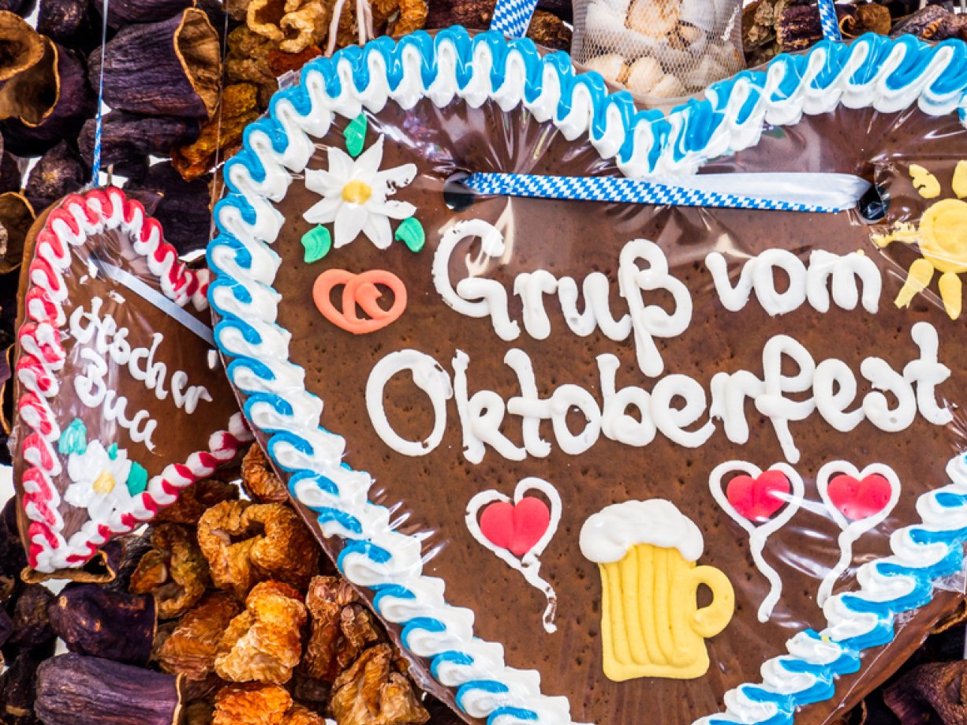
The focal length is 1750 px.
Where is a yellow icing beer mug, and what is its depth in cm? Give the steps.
Pixel: (653, 590)
Opposite edges: (631, 499), (676, 678)
Apparent size = √((676 − 631)² + (678 − 499)²) = 185 px
Actual size ≈ 6.2 cm
Depth = focal length × actual size ÷ apparent size = 1750 × 6.2 ÷ 185 = 58.6 cm
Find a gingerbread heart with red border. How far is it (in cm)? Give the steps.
Pixel: (110, 379)
Opposite edges: (88, 559), (121, 191)
Apparent size = √((121 − 88)² + (559 − 191)²) = 369 px
Actual size ≈ 12.8 cm
Depth = focal length × actual size ÷ apparent size = 1750 × 12.8 ÷ 369 = 60.7 cm
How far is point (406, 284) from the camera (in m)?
0.589
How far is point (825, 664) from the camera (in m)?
0.592
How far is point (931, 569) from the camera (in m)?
0.589
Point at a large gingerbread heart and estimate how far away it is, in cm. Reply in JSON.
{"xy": [662, 386], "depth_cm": 59.2}
